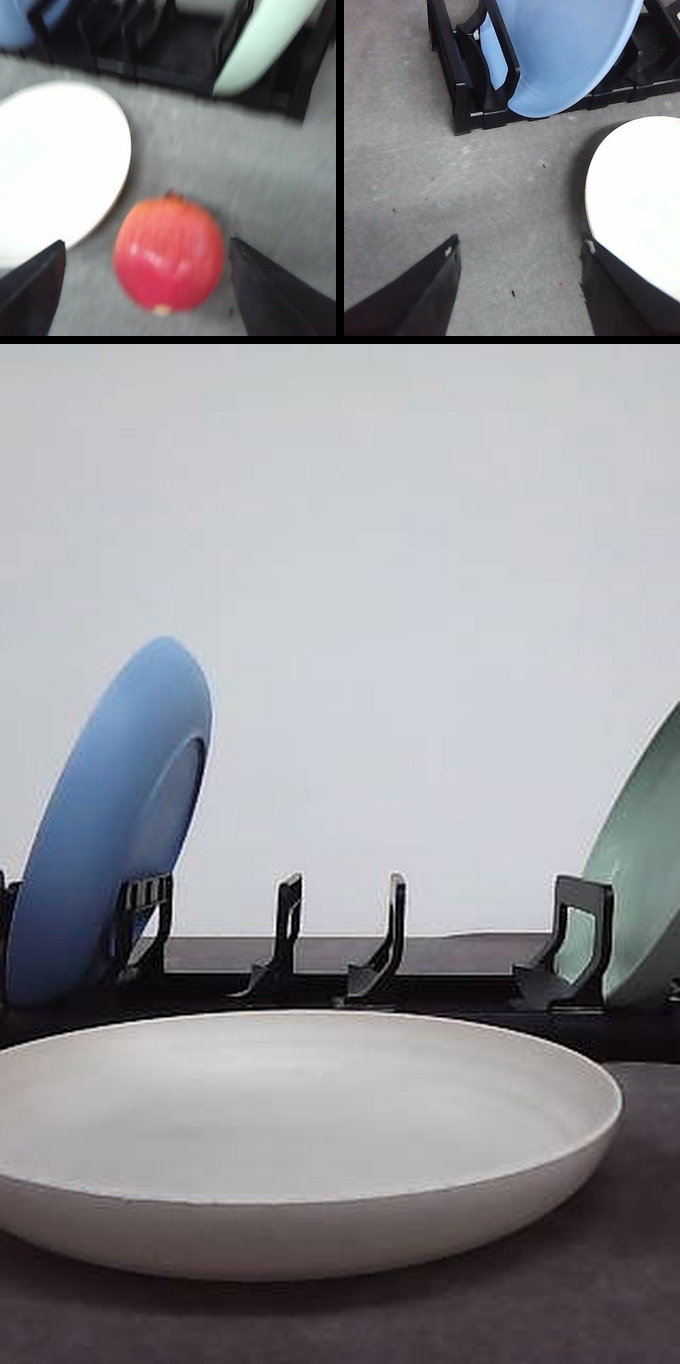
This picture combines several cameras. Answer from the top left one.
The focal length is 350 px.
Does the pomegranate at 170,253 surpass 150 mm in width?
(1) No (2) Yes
(1)
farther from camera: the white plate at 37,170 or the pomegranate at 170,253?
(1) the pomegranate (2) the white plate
(2)
